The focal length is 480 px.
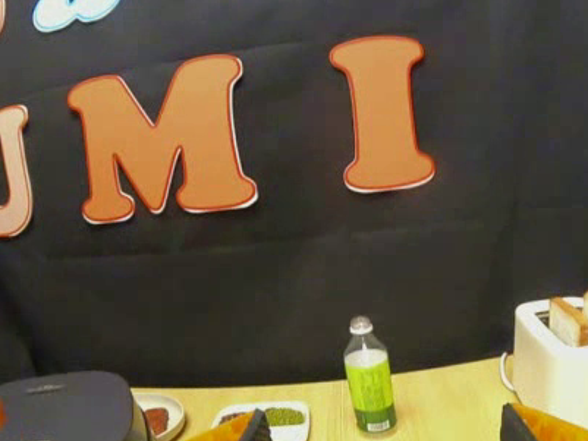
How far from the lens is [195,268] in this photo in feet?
2.891

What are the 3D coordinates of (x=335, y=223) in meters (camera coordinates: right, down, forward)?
(0.074, 0.006, 0.840)

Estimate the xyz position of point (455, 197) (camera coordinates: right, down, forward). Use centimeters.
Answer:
(29.2, -4.8, 81.1)

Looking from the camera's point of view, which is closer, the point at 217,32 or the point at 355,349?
the point at 355,349

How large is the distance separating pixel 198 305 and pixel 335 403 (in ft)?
1.106

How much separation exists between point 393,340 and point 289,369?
8.65 inches

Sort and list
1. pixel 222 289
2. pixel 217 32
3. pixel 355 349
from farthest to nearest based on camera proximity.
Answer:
1. pixel 222 289
2. pixel 217 32
3. pixel 355 349

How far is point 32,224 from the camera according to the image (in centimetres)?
91.9

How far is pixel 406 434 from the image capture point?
603mm

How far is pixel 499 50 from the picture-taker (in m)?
0.756

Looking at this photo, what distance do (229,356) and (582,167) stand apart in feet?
2.697

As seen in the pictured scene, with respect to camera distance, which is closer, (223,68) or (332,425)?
(332,425)

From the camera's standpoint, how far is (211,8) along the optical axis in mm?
796

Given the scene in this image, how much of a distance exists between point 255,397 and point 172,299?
0.881 feet

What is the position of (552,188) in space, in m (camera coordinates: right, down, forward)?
(0.485, -0.068, 0.785)

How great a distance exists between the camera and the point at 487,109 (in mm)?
777

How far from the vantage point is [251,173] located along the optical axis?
2.745 feet

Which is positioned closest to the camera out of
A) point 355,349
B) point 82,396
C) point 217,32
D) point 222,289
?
point 82,396

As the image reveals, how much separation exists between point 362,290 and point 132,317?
0.478m

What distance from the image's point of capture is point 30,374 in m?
1.066

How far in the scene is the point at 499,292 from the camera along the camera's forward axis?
833mm

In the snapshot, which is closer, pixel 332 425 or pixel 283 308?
pixel 332 425

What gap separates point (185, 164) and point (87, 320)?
0.453m
